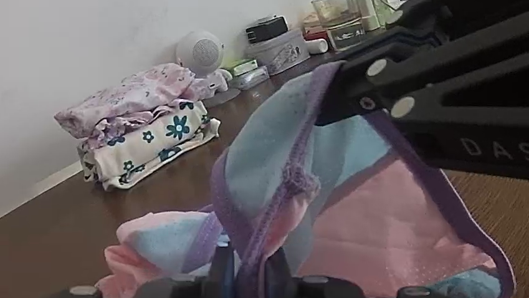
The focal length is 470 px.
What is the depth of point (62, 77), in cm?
72.8
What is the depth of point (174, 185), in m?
0.50
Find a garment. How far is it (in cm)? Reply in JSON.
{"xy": [128, 158], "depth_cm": 56.1}
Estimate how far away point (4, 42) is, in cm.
66.6
